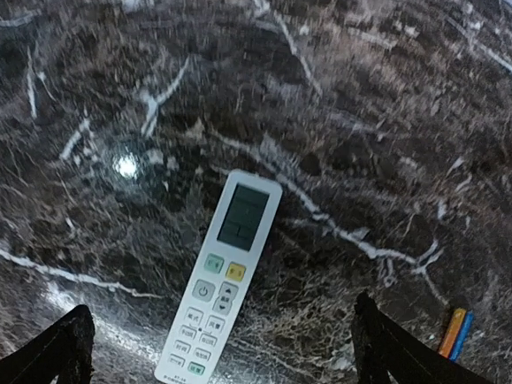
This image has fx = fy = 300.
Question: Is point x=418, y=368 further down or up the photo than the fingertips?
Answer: down

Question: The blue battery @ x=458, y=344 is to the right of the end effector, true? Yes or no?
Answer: yes

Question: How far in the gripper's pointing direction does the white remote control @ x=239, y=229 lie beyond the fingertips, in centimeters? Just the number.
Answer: 9.5

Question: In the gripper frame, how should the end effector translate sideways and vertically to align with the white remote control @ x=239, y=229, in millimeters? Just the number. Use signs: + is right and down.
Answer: [10, 28]

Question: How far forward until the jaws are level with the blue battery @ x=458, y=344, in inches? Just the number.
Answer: 1.0

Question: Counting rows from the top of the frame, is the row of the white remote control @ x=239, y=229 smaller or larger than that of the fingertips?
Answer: smaller

